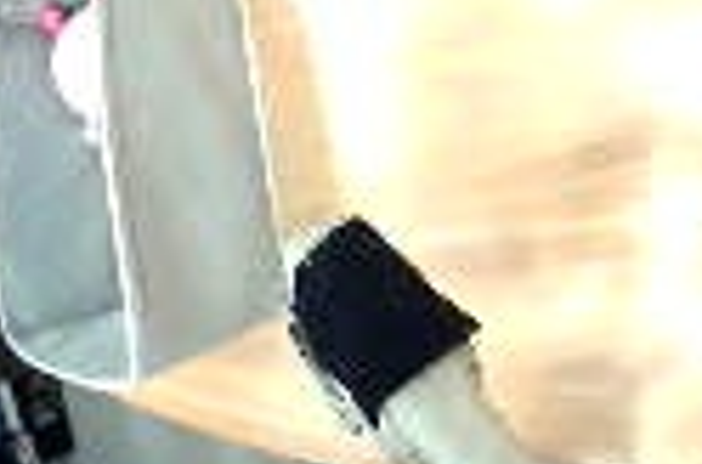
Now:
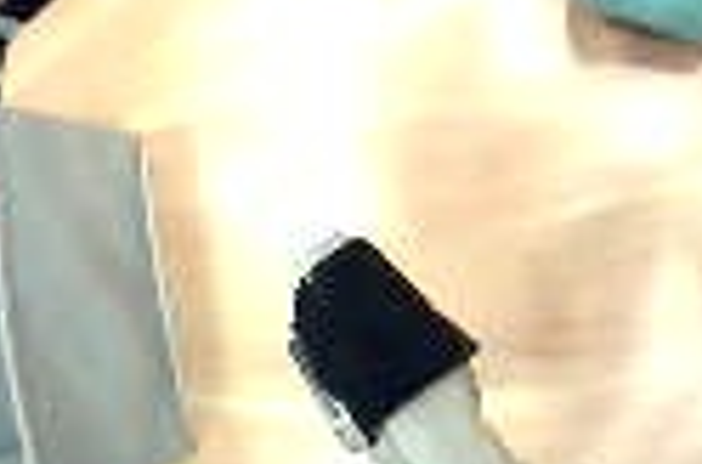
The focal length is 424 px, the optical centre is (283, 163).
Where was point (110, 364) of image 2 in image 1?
[214, 189]
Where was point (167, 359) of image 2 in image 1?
[265, 194]
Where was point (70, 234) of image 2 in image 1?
[173, 40]
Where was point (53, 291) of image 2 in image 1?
[157, 96]
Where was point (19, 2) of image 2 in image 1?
out of view
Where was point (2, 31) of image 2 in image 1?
out of view
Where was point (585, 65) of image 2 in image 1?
out of view
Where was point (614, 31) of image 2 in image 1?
out of view
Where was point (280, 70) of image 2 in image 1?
out of view
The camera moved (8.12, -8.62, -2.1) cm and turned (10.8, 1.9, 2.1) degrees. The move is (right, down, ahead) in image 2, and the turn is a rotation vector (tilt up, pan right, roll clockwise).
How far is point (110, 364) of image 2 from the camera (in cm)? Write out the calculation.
In image 1: (214, 189)
Lens distortion: too large to triangulate
Depth by eye: about 30.5 cm
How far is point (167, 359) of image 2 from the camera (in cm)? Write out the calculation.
In image 1: (265, 194)
Lens distortion: too large to triangulate
Depth by eye: about 35.6 cm
